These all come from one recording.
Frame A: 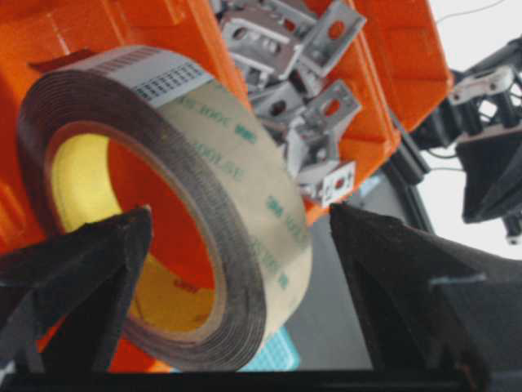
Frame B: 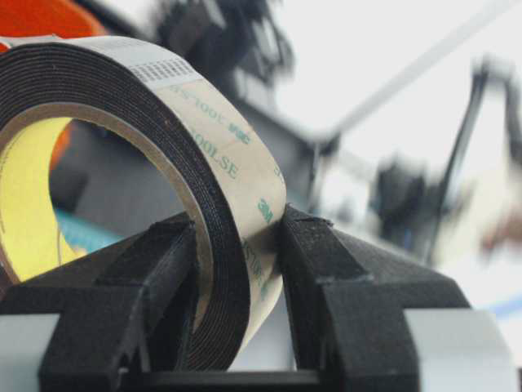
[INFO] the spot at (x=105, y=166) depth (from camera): 27.2 inches
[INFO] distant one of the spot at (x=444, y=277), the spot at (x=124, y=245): the spot at (x=124, y=245)
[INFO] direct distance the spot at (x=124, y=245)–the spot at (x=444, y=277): 3.0 inches
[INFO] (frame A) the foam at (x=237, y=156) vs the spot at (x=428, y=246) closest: the spot at (x=428, y=246)
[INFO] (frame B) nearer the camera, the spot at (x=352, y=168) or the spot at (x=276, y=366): the spot at (x=276, y=366)
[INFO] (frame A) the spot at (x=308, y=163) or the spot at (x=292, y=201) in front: the spot at (x=292, y=201)
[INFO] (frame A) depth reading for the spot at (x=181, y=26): 7.5 inches
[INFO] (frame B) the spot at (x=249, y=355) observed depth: 25.7 inches
